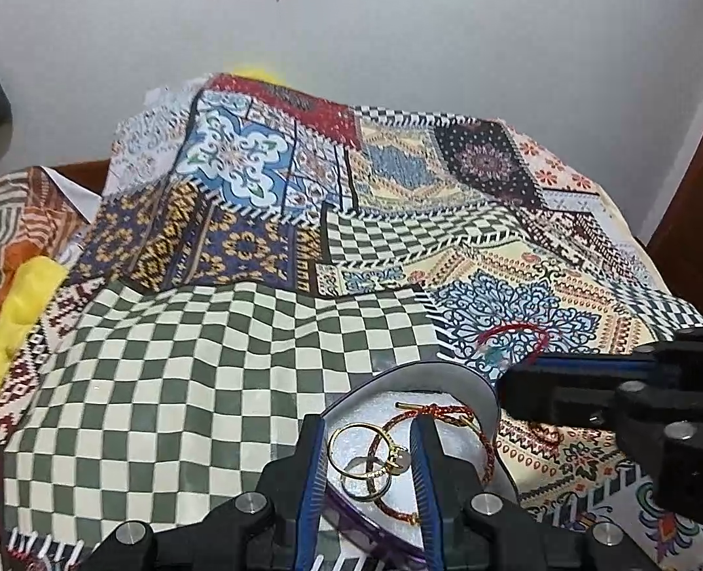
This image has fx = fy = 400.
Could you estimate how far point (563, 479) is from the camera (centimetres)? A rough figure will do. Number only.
17
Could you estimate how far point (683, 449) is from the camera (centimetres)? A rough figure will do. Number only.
6
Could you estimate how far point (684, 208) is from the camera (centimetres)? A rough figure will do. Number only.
152
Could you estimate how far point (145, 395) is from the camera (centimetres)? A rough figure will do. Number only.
18
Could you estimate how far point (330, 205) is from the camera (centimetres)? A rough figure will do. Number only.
43
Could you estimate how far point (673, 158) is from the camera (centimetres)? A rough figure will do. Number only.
155
